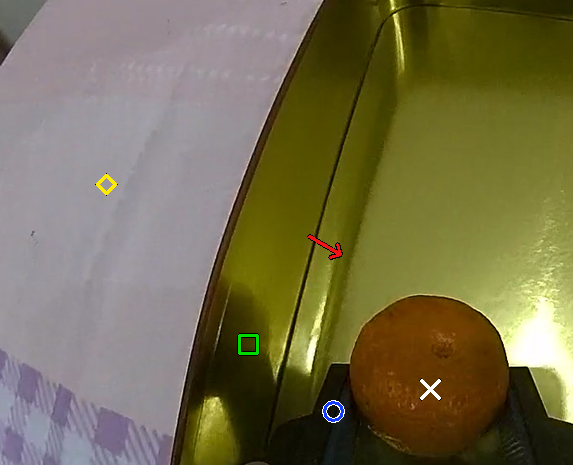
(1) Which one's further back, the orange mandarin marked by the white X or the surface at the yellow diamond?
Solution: the surface at the yellow diamond
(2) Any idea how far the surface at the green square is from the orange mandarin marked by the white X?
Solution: roughly 4.3 cm
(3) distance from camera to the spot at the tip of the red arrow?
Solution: roughly 14.5 cm
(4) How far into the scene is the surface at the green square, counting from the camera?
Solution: roughly 11.4 cm
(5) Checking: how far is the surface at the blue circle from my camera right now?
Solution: roughly 9.4 cm
